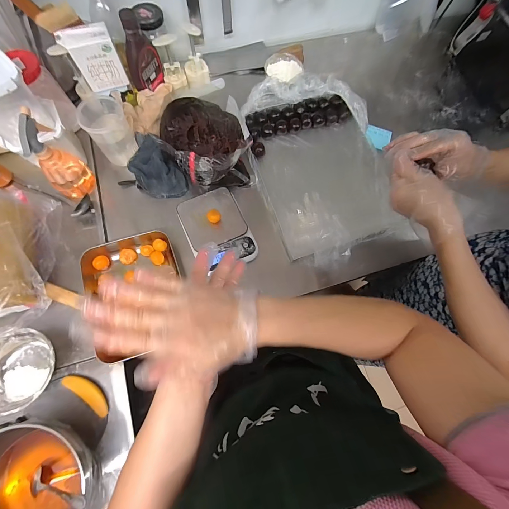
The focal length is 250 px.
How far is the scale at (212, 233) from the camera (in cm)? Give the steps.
Opposite edges: (215, 189), (247, 263)
Actual size ≈ 19.6 cm
Apparent size = √((247 - 215)² + (263 - 189)²) = 81 px
Distance from the camera = focal length × actual size / apparent size = 250 × 19.6 / 81 = 60.5 cm
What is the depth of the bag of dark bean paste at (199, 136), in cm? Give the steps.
Opposite edges: (160, 138), (244, 138)
Actual size ≈ 21.0 cm
Apparent size = 244 - 160 = 84 px
Distance from the camera = focal length × actual size / apparent size = 250 × 21.0 / 84 = 62.5 cm
